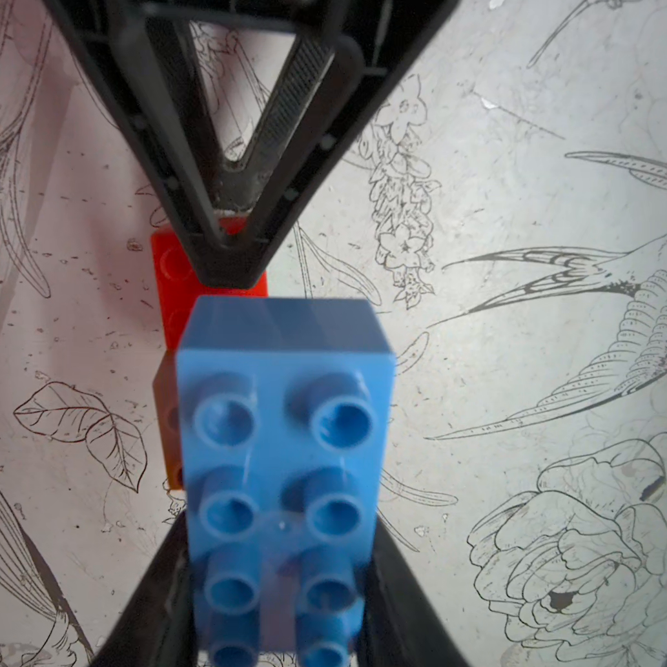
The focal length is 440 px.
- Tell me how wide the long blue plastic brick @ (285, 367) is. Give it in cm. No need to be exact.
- 3 centimeters.
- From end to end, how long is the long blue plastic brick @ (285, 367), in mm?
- 61 millimeters.
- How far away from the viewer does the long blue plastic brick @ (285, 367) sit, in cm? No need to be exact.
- 6 centimeters.
